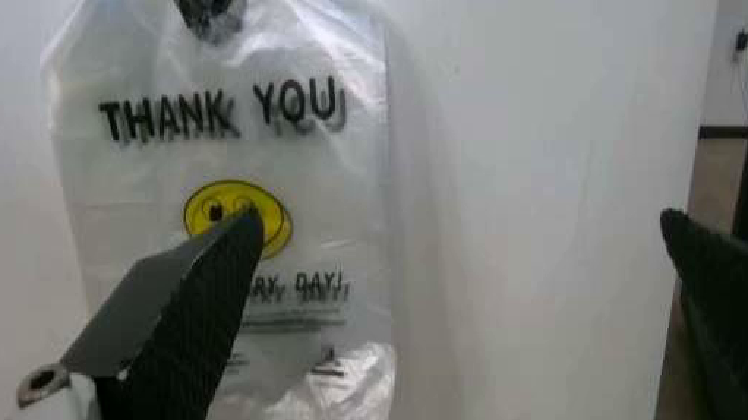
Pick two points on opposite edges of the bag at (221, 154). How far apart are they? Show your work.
True size ≈ 33.1 cm
Opposite edges: (57, 159), (386, 150)
Size in the image = √((386 - 57)² + (159 - 150)²) = 329 px
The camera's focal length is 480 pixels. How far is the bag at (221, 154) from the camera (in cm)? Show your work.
Depth = focal length × true size / size in the image = 480 × 33.1 / 329 = 48.3 cm
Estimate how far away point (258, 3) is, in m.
0.44
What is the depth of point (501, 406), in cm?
58.9
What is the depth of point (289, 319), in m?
0.50
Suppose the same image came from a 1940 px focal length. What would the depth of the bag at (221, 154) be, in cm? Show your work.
Depth = focal length × true size / size in the image = 1940 × 33.1 / 329 = 195.2 cm
